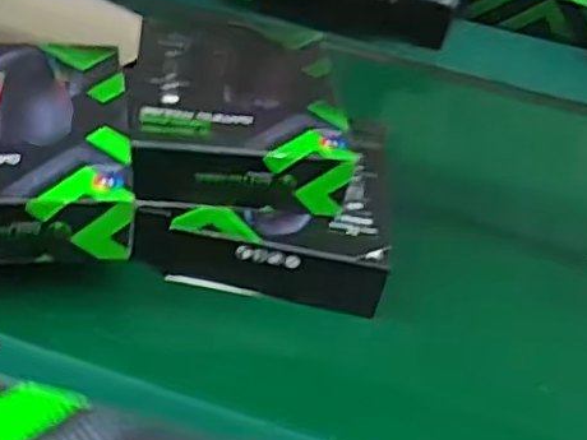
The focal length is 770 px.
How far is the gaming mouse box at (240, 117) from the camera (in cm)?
59.8
